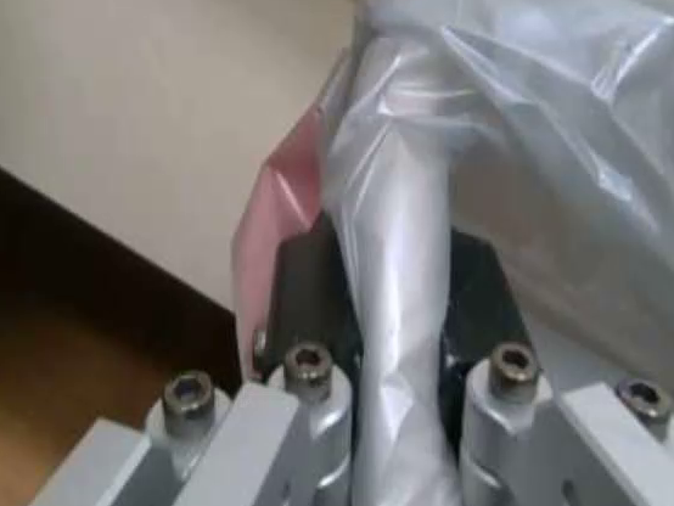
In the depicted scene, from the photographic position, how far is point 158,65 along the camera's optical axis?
0.245m

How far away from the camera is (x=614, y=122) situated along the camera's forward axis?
0.133m

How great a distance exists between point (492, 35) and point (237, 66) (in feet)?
0.453

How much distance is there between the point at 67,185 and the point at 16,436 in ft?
0.816

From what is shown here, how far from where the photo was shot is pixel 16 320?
511 millimetres

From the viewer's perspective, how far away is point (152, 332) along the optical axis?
0.594 m

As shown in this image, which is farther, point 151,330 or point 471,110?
point 151,330

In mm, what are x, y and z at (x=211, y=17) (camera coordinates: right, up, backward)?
(-51, 72, -238)

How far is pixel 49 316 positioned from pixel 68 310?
0.067 feet

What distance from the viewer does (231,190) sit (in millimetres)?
267

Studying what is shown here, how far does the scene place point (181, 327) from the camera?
61.9 cm

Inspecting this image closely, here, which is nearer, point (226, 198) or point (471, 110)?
point (471, 110)

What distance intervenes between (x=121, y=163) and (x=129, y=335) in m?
0.342

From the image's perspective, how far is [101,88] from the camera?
0.816 ft

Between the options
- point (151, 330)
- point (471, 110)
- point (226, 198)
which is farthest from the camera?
point (151, 330)

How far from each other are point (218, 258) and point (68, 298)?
34.6cm

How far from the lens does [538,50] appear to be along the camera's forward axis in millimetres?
132

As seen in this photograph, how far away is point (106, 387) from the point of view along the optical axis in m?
0.520

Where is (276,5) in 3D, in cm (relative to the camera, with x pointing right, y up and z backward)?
(-2.4, 7.5, -23.5)

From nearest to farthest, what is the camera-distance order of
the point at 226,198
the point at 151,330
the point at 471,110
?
the point at 471,110
the point at 226,198
the point at 151,330

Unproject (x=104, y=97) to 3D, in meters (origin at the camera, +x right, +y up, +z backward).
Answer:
(-0.100, 0.050, -0.251)

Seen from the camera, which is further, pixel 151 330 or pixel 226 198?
pixel 151 330

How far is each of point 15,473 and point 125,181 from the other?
25.6 centimetres
